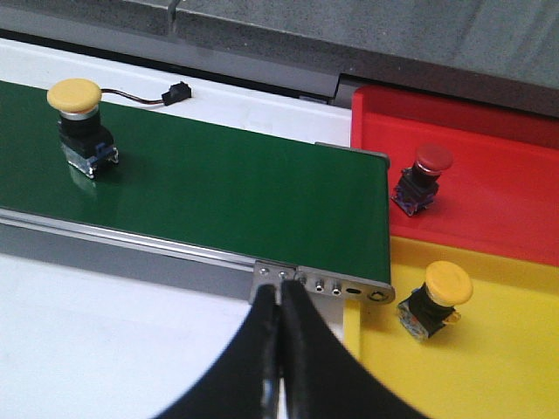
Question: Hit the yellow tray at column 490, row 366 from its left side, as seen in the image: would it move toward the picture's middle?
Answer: no

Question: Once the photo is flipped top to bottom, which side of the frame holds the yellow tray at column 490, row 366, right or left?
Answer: right

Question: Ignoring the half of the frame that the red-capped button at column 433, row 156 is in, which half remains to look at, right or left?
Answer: left

